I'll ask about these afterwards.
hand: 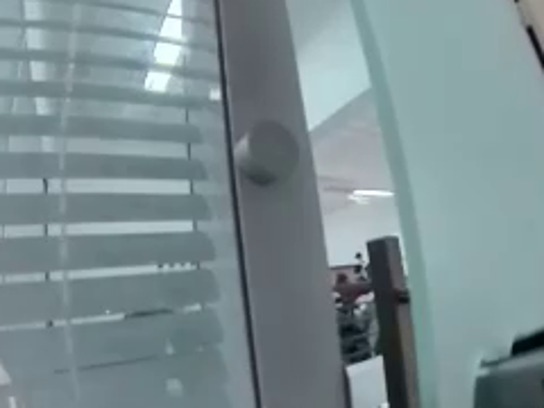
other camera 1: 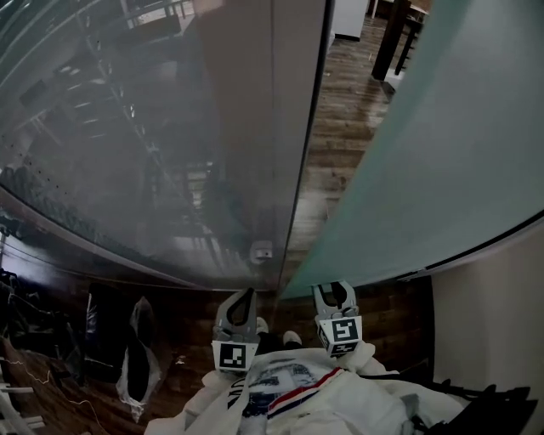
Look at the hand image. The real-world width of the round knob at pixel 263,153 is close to 2.9 cm.
